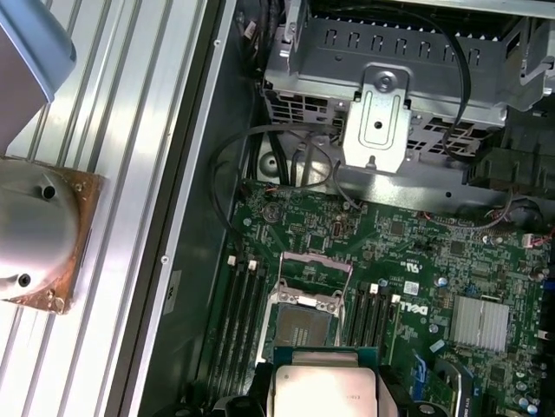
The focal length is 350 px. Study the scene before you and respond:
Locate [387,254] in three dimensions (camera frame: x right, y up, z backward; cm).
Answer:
(10.6, -4.1, -33.4)

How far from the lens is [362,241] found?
0.338 metres

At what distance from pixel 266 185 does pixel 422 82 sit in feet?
0.549

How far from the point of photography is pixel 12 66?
21.7 cm

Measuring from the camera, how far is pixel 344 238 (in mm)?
340

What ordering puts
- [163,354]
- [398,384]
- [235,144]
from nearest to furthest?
[398,384], [163,354], [235,144]

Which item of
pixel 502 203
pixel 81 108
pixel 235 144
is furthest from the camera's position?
pixel 81 108

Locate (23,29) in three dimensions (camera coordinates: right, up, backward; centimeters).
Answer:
(-15.5, 11.1, -20.8)

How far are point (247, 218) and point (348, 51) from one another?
0.178m

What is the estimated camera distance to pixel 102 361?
36.7 centimetres

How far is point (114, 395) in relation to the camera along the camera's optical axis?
19.1 cm

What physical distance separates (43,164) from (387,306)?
16.05 inches

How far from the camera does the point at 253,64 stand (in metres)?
0.291

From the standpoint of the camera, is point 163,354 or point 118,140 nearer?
point 163,354

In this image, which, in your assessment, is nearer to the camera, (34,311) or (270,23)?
(270,23)

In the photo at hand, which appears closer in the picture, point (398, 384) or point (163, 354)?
point (398, 384)

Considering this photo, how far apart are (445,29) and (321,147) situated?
0.161m

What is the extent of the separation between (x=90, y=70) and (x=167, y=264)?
0.340 metres

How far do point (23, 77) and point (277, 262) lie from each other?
248 mm

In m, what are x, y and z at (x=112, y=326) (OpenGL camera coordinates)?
(-0.179, -0.124, -0.371)

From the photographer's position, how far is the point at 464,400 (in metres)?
0.249

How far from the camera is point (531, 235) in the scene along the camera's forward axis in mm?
318

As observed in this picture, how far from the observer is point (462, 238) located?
33.0 centimetres
